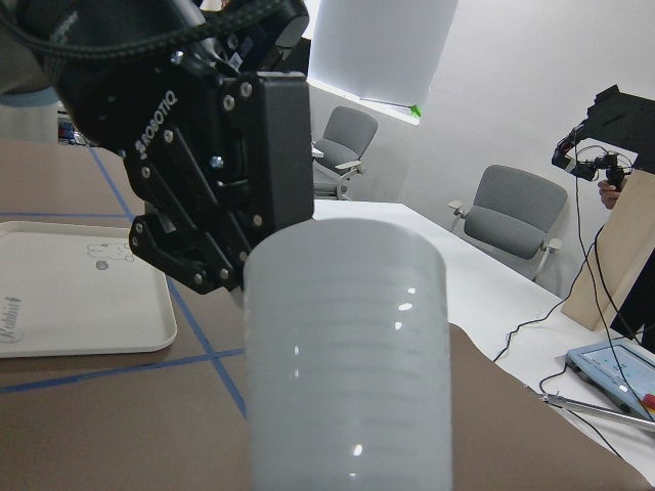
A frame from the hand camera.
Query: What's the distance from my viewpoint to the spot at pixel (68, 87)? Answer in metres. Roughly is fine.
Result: Estimated at 0.24 meters.
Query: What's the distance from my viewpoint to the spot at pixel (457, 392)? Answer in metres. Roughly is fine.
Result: Estimated at 0.62 meters.
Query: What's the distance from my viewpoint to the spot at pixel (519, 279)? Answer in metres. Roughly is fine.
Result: Estimated at 1.37 meters.
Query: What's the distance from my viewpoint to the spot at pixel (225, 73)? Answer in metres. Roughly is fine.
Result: Estimated at 0.24 meters.
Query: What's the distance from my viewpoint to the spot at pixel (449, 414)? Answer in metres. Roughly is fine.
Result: Estimated at 0.15 meters.
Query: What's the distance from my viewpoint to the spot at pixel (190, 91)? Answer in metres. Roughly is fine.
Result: Estimated at 0.24 meters.
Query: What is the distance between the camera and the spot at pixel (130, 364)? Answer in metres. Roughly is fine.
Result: About 0.51 meters.
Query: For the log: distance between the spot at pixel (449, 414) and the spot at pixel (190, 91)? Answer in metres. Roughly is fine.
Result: I'd say 0.19 meters.
